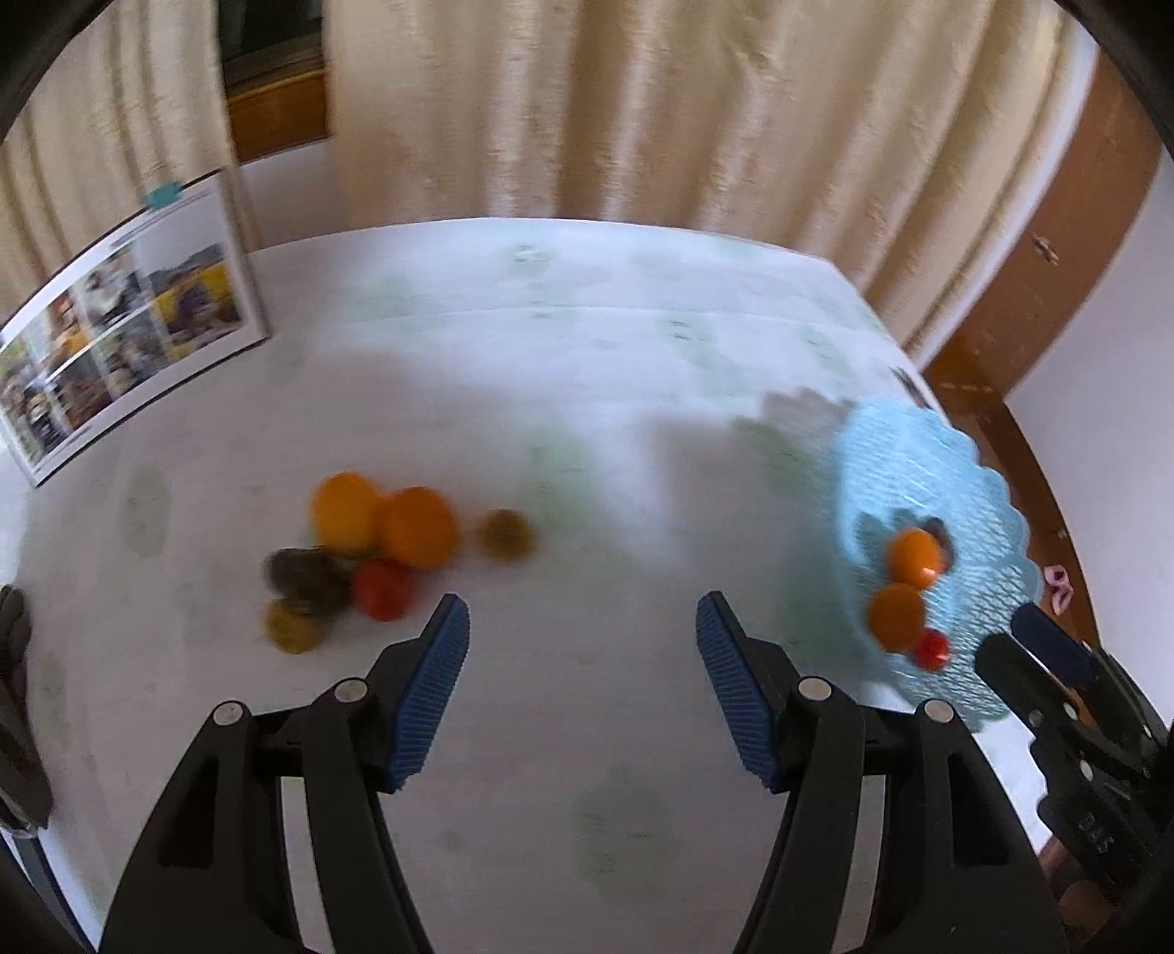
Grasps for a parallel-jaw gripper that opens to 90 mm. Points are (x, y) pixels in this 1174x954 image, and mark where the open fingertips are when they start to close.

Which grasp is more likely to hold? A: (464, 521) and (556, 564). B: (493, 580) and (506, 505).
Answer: B

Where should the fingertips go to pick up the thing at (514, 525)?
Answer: [[491, 602], [519, 488]]

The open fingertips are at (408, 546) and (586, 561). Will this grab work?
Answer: No

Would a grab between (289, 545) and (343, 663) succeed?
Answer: Yes

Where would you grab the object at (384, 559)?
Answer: [[302, 544], [420, 615]]

